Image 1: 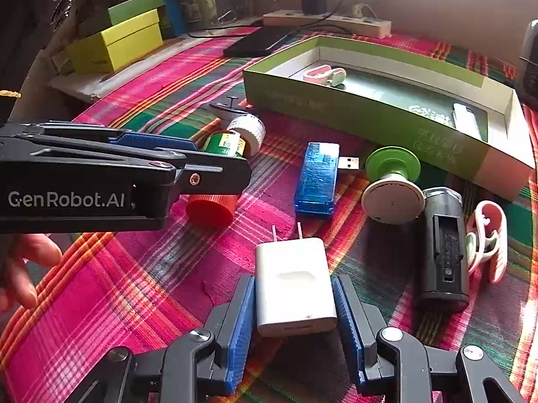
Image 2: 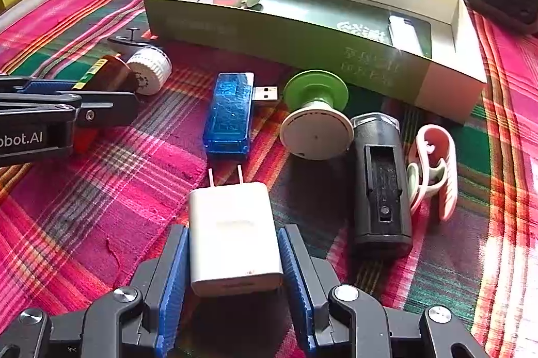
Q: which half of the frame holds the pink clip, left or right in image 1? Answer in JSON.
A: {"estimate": "right"}
